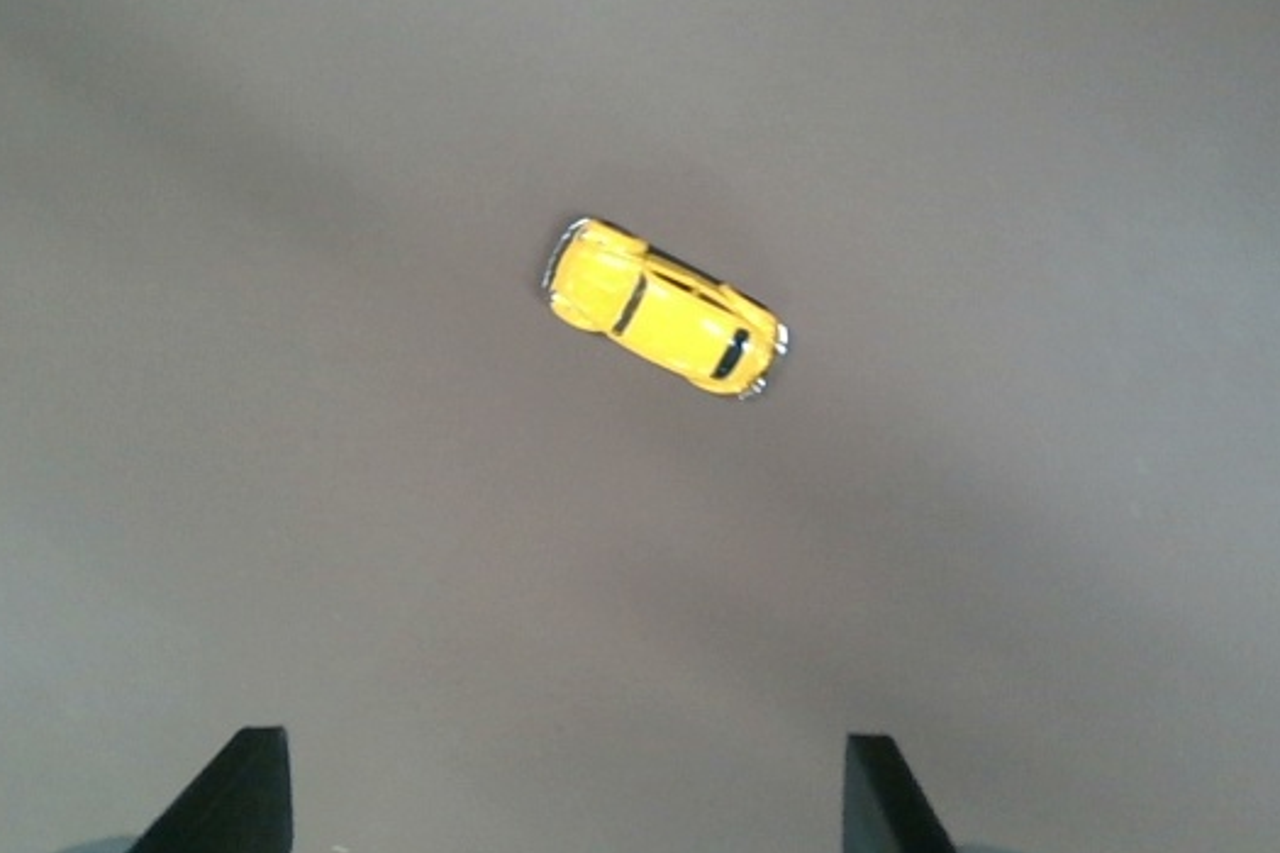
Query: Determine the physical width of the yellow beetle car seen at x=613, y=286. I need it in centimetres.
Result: 4.5 centimetres
